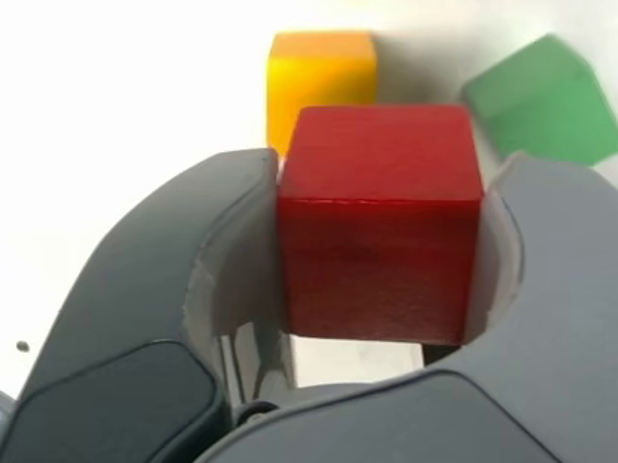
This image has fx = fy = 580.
<question>depth from camera for the spot at pixel (x=82, y=350)
Report lengths in inches.</question>
<answer>3.0 inches</answer>
<question>In terms of distance to the camera, which is greater: the spot at pixel (x=109, y=253) or the spot at pixel (x=563, y=29)?</question>
<answer>the spot at pixel (x=563, y=29)</answer>
<question>How far away does the spot at pixel (x=123, y=426) sit from the point where this was shot? Report lengths in inches.</question>
<answer>2.6 inches</answer>
